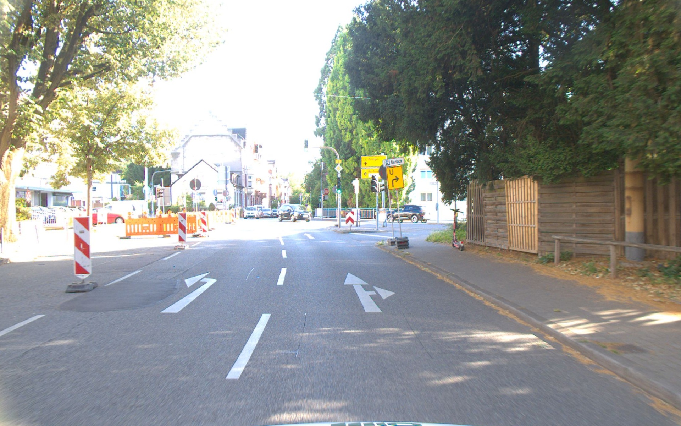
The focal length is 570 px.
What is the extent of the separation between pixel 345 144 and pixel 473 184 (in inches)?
1910

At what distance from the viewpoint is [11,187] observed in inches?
829

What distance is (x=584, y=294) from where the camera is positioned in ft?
27.6

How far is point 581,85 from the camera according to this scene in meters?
10.3

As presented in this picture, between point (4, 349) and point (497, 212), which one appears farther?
point (497, 212)

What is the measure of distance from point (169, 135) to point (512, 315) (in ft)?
88.1

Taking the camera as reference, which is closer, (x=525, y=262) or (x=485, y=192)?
(x=525, y=262)

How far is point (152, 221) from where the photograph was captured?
103ft

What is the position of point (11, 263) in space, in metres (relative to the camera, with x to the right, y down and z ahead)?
(-9.04, 1.38, 15.48)

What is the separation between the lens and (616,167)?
11887mm

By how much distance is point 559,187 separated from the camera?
1297 centimetres

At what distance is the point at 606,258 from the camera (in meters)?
11.1

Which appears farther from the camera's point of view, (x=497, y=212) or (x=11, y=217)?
(x=11, y=217)

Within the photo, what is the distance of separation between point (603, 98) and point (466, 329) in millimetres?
5082

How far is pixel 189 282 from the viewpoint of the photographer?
34.8ft

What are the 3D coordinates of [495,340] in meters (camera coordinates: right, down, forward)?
(1.63, 1.36, 6.23)

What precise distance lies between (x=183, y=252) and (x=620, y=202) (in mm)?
11966

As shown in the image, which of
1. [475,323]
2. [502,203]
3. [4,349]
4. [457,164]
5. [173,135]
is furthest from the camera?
[173,135]

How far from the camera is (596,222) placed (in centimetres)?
1228

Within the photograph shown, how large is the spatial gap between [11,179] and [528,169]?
18.2 metres

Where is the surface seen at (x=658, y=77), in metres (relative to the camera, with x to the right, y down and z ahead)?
(4.66, -1.88, 8.54)

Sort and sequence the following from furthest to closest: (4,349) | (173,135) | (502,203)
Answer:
(173,135), (502,203), (4,349)

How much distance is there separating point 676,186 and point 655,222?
0.78 metres
